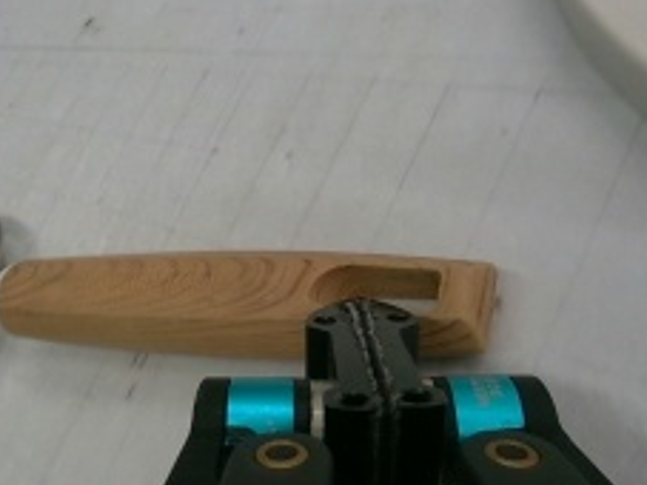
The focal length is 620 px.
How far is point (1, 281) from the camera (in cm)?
15.6
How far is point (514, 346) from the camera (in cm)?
10.4
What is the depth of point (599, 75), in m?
0.113
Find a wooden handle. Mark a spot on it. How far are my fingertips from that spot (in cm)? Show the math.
Where the fingertips would meet: pixel (342, 366), depth ≈ 11.2 cm
Wooden handle: pixel (198, 303), depth ≈ 11.7 cm
Ahead = object depth − fingertip depth = 11.7 − 11.2 = 0.5 cm
Right of the fingertips ≈ -2.7 cm
Down from the fingertips ≈ -1.1 cm
Straight-line distance = √(ahead² + right² + down²) = √(0.5² + (-2.7)² + (-1.1)²) = 3.0 cm
